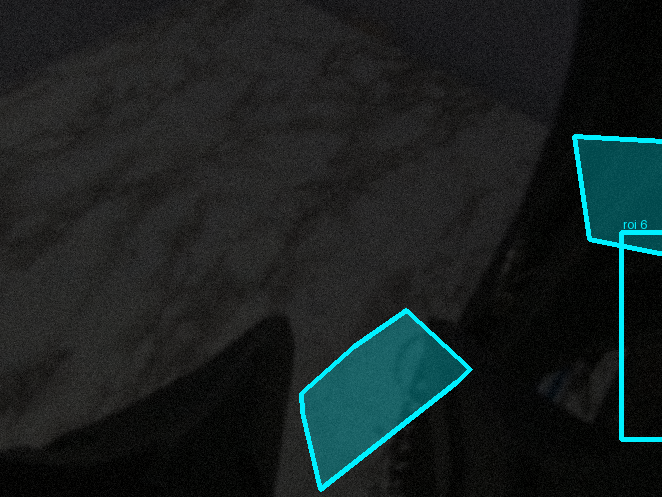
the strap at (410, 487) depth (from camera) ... 19.7 cm
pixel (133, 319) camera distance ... 50.2 cm
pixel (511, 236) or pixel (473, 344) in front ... pixel (473, 344)
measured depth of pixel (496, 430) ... 7.5 cm
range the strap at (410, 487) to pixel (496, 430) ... 13.6 cm
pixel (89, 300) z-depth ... 51.1 cm
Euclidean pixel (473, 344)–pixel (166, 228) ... 48.7 cm
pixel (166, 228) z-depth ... 56.6 cm
